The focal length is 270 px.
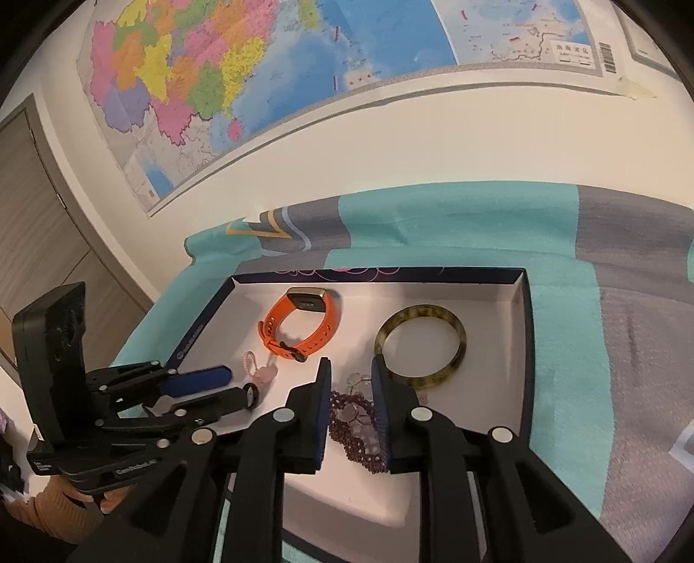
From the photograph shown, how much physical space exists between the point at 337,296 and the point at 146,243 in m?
0.905

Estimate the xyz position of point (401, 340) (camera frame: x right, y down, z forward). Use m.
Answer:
(0.037, 0.029, 0.182)

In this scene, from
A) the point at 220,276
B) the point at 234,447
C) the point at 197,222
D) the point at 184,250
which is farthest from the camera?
the point at 184,250

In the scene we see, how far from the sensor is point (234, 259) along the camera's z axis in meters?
0.426

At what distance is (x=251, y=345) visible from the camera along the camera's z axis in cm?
23.8

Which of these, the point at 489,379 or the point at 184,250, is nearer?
the point at 489,379

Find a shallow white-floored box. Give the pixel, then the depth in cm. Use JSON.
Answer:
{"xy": [527, 346], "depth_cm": 12.0}

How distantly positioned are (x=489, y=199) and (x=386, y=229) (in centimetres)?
11.7

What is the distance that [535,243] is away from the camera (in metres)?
0.202

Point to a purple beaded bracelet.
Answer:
(351, 433)

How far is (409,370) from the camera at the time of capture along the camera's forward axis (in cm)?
16.5

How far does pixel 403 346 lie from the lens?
0.178 meters

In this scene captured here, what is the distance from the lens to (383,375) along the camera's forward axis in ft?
0.336

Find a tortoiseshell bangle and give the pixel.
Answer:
(460, 353)

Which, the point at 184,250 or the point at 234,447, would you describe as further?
the point at 184,250

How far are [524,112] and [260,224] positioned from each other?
0.363 m

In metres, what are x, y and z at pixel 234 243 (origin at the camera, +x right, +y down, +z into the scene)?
(-0.199, -0.099, 0.430)

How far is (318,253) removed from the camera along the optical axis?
0.312m

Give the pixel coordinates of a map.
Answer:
(260, 65)

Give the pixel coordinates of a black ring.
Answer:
(251, 395)

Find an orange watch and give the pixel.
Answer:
(303, 329)

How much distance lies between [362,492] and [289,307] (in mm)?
170

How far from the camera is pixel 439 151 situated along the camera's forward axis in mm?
213
